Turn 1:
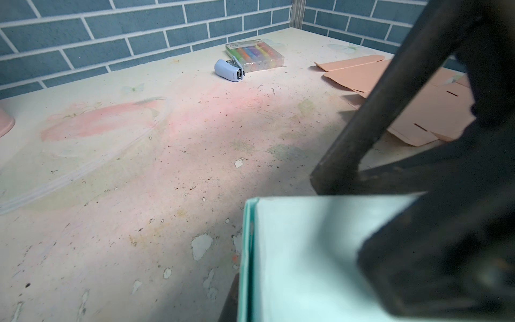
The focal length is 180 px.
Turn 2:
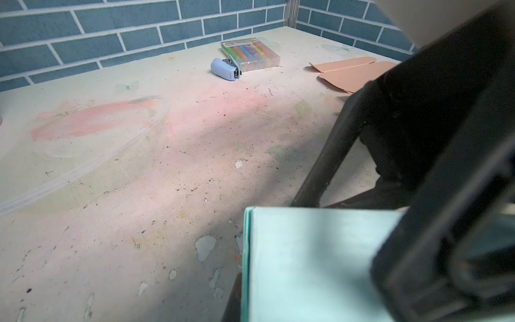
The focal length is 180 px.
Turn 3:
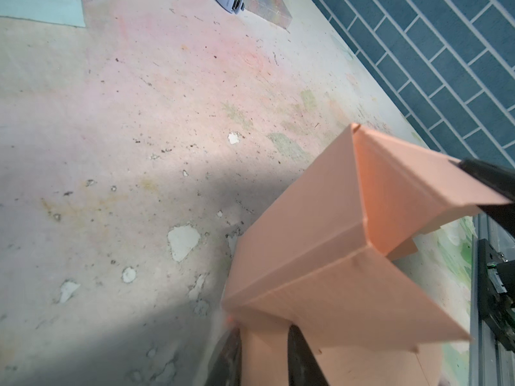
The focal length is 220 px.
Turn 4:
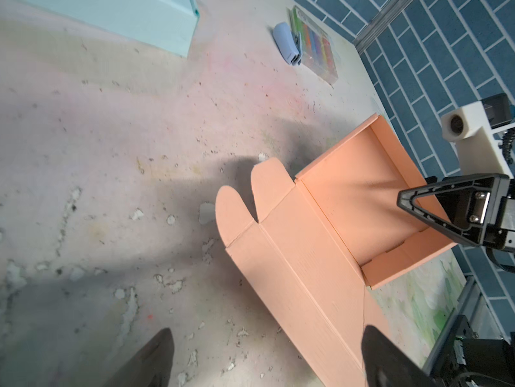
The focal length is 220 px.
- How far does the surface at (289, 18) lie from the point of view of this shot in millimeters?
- 486 mm.
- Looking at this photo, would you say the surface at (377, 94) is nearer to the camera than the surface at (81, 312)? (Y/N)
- N.
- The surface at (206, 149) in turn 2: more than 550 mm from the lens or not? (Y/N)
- N.
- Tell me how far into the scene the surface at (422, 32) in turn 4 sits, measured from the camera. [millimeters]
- 638 mm.
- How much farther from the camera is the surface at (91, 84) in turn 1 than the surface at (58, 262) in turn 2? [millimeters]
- 219 mm.
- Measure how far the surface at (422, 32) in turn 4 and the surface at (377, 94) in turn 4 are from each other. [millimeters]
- 185 mm.
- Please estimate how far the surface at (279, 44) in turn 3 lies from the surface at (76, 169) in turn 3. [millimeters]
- 339 mm.
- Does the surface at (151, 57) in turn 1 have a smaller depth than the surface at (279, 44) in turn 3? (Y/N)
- N.
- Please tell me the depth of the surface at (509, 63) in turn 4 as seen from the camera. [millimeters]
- 504 mm.
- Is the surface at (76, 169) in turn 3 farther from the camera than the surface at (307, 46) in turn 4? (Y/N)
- N.
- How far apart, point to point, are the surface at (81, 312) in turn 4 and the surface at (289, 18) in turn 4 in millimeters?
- 571 mm.
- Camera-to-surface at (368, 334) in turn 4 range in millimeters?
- 80 mm.
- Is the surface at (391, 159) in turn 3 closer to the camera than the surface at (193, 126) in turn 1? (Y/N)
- Y.
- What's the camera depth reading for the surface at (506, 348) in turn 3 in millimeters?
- 255 mm.
